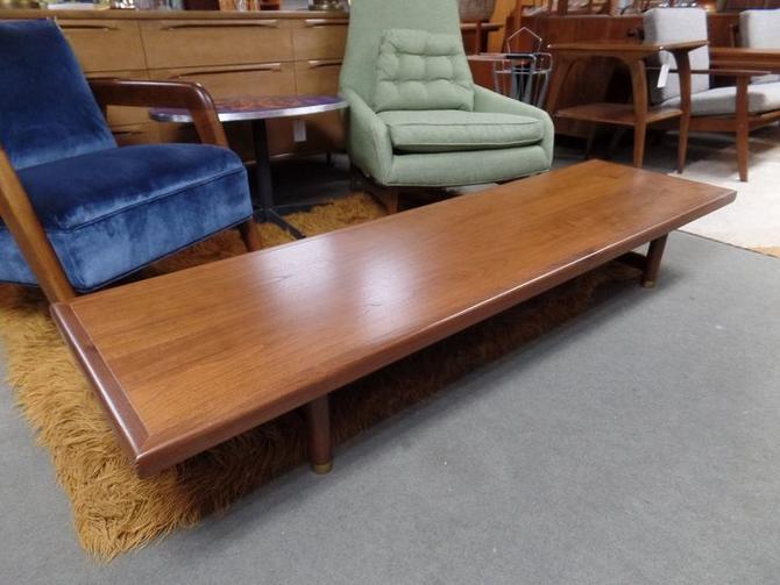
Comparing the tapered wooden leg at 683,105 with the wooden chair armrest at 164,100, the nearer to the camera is the wooden chair armrest.
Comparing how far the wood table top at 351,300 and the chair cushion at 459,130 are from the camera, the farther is the chair cushion.
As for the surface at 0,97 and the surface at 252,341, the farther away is the surface at 0,97.
